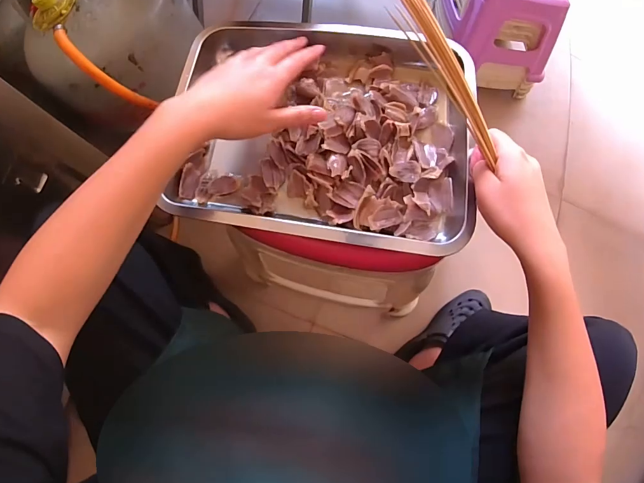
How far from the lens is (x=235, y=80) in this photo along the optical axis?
0.34 m

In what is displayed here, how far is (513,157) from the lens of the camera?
0.33 m

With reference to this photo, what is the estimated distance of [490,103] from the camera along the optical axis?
94.5cm

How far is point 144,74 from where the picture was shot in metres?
0.53

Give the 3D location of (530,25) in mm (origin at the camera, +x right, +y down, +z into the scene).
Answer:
(480, -442, 669)

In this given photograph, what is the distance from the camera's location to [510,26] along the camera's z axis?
69.4cm

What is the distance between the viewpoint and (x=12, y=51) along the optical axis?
0.54m

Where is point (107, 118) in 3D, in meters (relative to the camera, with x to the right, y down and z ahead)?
(-0.377, -0.217, 0.594)

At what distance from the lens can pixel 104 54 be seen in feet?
1.55

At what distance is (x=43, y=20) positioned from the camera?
34.6 centimetres

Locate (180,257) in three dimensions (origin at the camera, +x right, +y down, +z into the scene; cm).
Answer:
(-24.4, 3.0, 64.9)

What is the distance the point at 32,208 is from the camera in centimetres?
49.5
